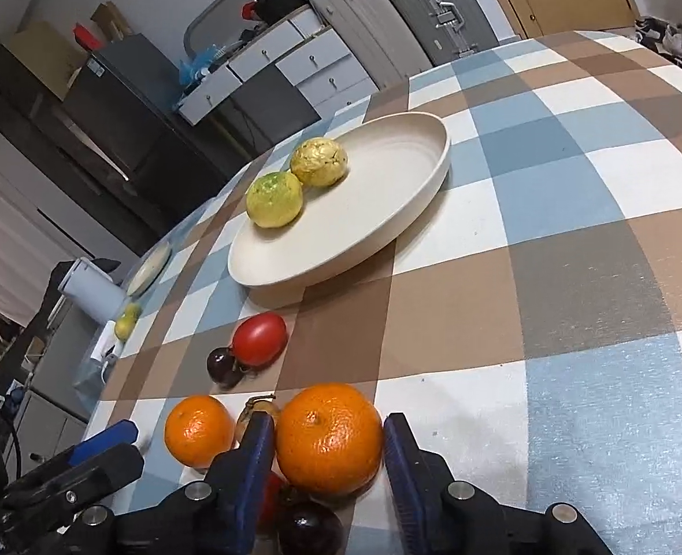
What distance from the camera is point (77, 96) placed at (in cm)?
161.2

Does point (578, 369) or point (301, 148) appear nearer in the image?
point (578, 369)

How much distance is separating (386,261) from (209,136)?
2219 mm

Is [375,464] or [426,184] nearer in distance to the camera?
[375,464]

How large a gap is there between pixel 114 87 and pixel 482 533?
2.40 m

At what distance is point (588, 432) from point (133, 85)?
2.35m

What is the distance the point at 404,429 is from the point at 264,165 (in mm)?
528

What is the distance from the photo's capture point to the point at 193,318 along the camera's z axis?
1.063ft

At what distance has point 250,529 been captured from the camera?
67 millimetres

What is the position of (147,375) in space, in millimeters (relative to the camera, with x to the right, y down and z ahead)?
(-196, 93, 309)

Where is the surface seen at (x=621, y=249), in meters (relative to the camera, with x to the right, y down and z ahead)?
(0.126, -0.019, 0.123)

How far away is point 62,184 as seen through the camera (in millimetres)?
2243

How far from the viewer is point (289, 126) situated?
2289 millimetres

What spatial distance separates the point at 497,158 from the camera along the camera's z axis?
21.7cm

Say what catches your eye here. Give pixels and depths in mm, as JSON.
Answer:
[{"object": "dark round fruit", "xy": [309, 533], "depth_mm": 100}, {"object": "checked tablecloth", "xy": [570, 296], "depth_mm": 126}]

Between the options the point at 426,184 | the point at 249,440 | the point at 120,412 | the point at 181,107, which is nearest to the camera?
the point at 249,440

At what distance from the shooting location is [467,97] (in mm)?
312

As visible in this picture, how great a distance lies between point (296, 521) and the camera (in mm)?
103
